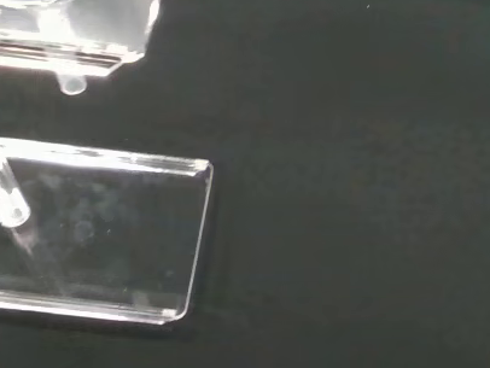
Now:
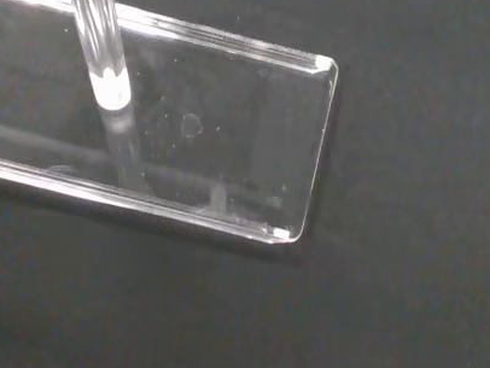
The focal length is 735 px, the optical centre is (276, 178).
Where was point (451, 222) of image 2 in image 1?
[322, 284]
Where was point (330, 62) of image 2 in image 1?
[206, 163]
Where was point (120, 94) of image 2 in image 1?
[19, 213]
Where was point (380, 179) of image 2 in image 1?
[256, 255]
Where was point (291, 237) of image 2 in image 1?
[177, 314]
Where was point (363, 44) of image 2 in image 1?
[235, 144]
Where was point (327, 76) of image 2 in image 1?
[204, 175]
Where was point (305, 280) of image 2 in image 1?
[192, 352]
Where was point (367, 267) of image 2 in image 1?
[248, 333]
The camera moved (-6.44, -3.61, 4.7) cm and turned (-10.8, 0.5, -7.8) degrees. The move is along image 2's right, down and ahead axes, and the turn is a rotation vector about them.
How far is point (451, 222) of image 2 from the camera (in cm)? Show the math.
Same point in image 1: (322, 284)
Lens distortion: small
Corrected for the turn = (322, 284) rotated by (10.8, -0.5, 7.8) degrees = (310, 150)
Shift in x = 310 - 451 = -141 px
Pixels from centre = 310 - 276 = 34 px
Depth = (focal length * move right - pixels from centre * move ahead) / shift = (735 * (-6.44) - 34 * 4.7) / (-141) = (-4733.4 - 159.8) / (-141) = -4893.2 / (-141) = 34.7 cm
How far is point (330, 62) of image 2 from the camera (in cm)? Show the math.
Same point in image 1: (206, 163)
Lens distortion: small
Corrected for the turn = (206, 163) rotated by (10.8, -0.5, 7.8) degrees = (210, 12)
Shift in x = 210 - 330 = -120 px
Pixels from centre = 210 - 276 = -66 px
Depth = (focal length * move right - pixels from centre * move ahead) / shift = (735 * (-6.44) - (-66) * 4.7) / (-120) = (-4733.4 - (-310.2)) / (-120) = -4423.2 / (-120) = 36.9 cm
